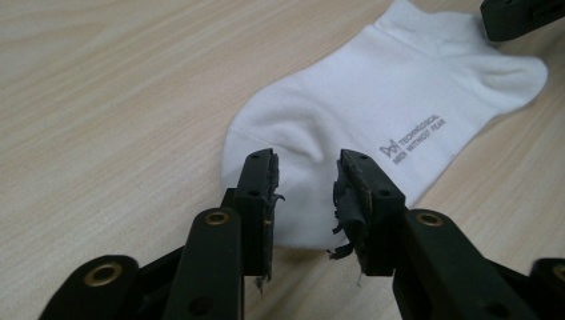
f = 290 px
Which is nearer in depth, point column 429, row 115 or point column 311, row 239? point column 311, row 239
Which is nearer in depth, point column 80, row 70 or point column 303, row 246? point column 303, row 246
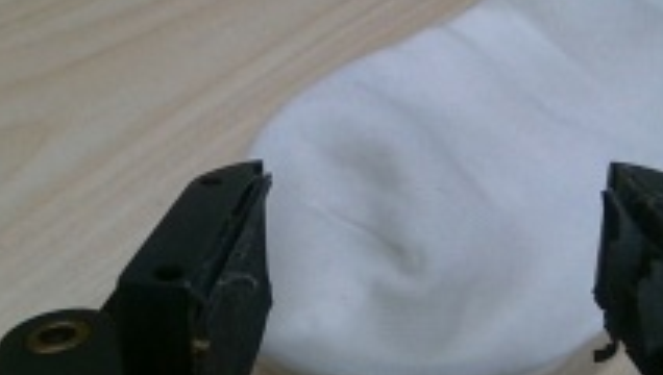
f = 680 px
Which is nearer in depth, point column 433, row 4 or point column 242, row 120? point column 242, row 120
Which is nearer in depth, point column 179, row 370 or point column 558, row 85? point column 179, row 370
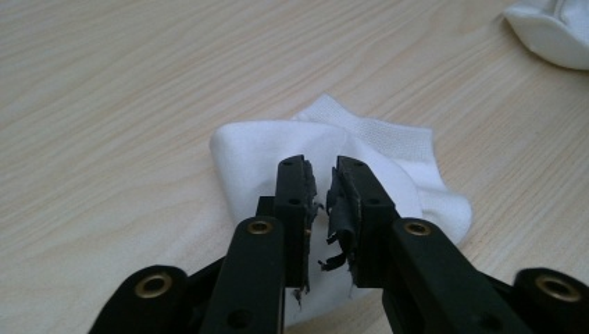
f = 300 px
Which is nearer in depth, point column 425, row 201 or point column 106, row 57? point column 425, row 201
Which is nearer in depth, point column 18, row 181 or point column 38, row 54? point column 18, row 181
